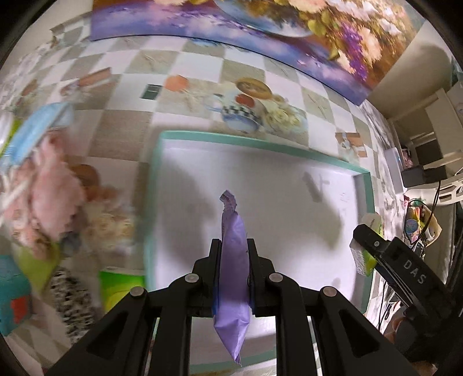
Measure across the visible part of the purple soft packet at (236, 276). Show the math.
Physical size ≈ 1.6 cm
Edges: (218, 276), (249, 276)
Size in the image = 249 - 218 = 31 px
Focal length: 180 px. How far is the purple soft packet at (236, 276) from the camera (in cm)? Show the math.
Depth = focal length × physical size / size in the image = 180 × 1.6 / 31 = 9.3 cm
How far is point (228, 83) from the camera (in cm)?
19.9
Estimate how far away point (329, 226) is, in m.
0.207
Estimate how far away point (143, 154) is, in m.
0.159
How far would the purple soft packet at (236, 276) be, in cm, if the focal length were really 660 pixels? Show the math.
Depth = focal length × physical size / size in the image = 660 × 1.6 / 31 = 34.1 cm
